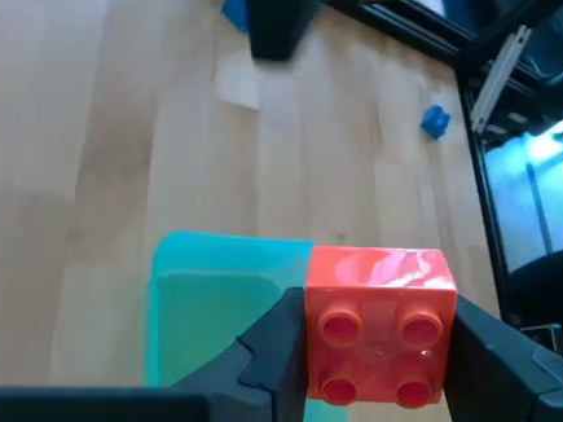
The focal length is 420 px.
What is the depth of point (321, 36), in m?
0.525
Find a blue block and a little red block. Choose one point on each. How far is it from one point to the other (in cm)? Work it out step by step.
Blue block: at (435, 117), depth ≈ 57.9 cm
Little red block: at (381, 291), depth ≈ 9.0 cm
Gap across the image ≈ 21.7 cm
Depth gap = 57.9 - 9.0 = 48.9 cm
Straight-line distance = √(gap across the image² + depth gap²) = √(21.7² + 48.9²) = 53.5 cm
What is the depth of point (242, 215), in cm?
37.8
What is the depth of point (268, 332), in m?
0.078
